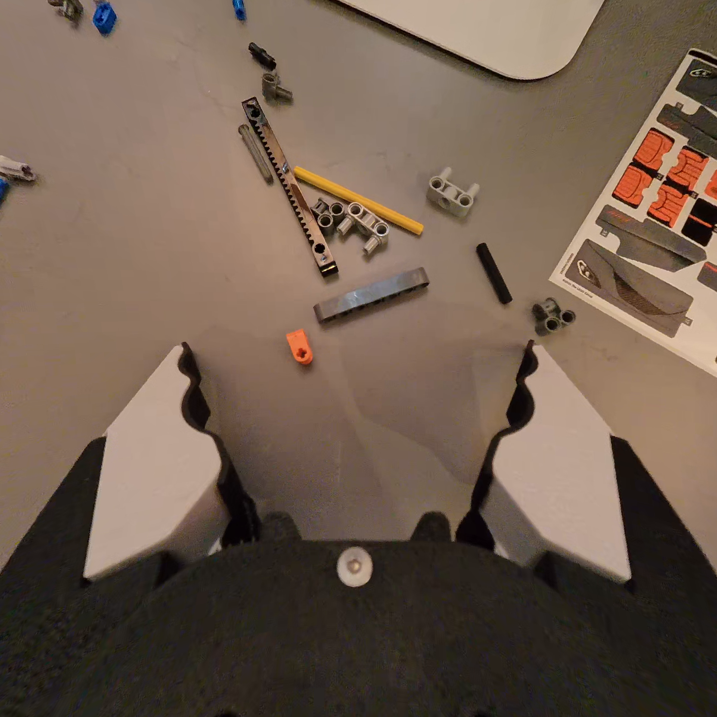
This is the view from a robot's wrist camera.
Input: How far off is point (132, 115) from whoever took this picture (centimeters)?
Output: 16.1 centimeters, roughly.
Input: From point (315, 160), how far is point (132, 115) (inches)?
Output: Approximately 4.0 inches.
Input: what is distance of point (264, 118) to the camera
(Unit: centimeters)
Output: 15.2 centimeters from the camera.
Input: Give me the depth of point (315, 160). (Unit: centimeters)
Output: Its depth is about 15.7 centimeters.
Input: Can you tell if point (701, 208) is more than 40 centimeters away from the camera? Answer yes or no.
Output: No.
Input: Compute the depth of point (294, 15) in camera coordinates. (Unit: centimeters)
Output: 17.0 centimeters from the camera.
